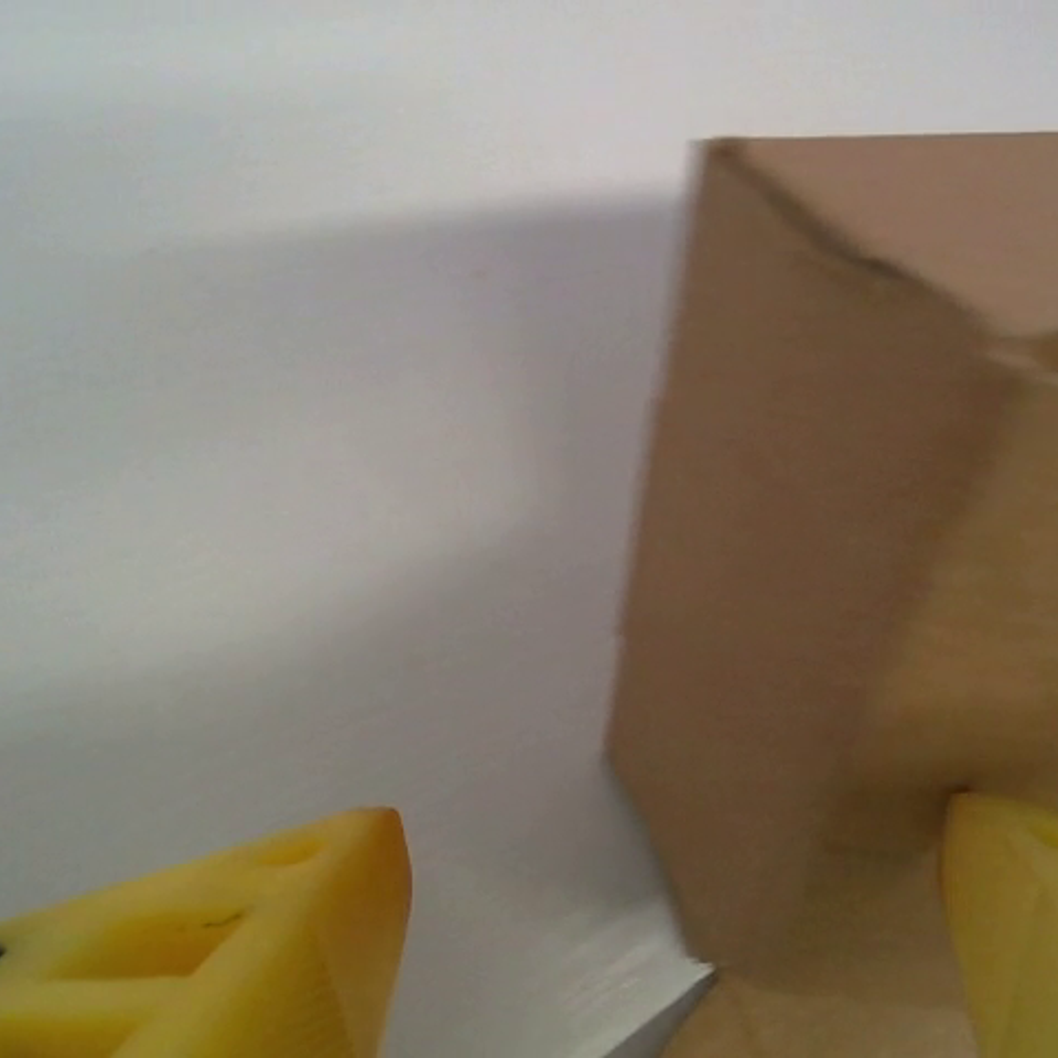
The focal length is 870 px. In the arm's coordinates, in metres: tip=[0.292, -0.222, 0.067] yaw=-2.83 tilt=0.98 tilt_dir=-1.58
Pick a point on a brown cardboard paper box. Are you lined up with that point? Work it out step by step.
Brown cardboard paper box: pixel (999, 501)
Going straight down, the gripper lands at: (515, 879)
Error right in the picture ≈ 0.006 m
Error up in the picture ≈ 0.022 m
Picture right, in the arm's axes = (cos(yaw), sin(yaw)) = (cos(-2.83), sin(-2.83)) = (-0.952, -0.307)
Picture up, in the arm's axes = (-sin(yaw), cos(yaw)) = (0.307, -0.952)
Move = error right × picture right + error up × picture up = 0.006 × (-0.952, -0.307) + 0.022 × (0.307, -0.952) = (0.001, -0.023) m
Goal = tip + move = (0.292, -0.222) + (0.001, -0.023) = (0.293, -0.245) m
Length of the move = √(0.001² + (-0.023)²) = 0.023 m
Lined up (within 0.02 m)? 0.023 ≥ 0.02, so no
